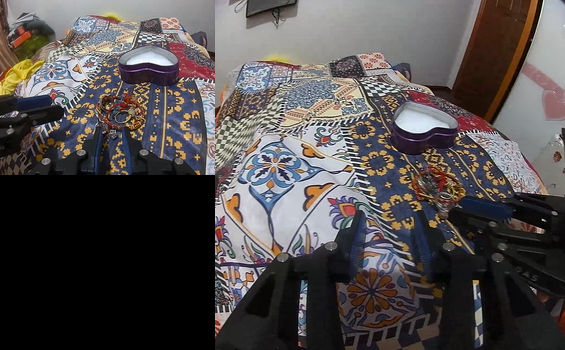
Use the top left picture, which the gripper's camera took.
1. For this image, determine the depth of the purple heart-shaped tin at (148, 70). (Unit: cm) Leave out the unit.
16.3
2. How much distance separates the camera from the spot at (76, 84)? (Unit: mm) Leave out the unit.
218
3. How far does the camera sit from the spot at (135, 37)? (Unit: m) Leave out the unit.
0.330
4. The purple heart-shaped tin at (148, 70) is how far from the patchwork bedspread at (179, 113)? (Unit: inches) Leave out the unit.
3.0
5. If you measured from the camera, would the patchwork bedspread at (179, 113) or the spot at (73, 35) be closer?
patchwork bedspread at (179, 113)
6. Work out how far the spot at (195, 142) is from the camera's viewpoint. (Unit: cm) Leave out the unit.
8.4
